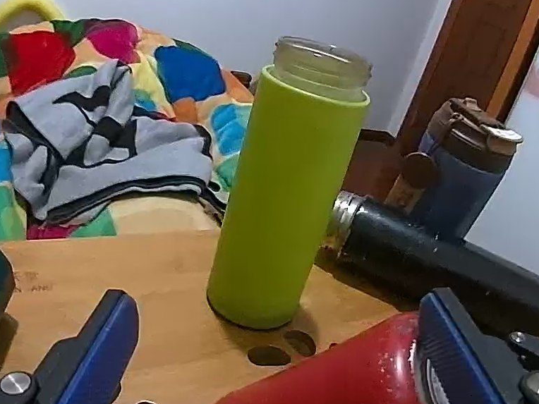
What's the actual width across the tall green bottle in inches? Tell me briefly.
Edge to edge, the tall green bottle spans 2.3 inches.
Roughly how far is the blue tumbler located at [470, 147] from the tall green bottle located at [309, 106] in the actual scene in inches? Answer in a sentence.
The blue tumbler located at [470, 147] and the tall green bottle located at [309, 106] sit about 7.2 inches from each other.
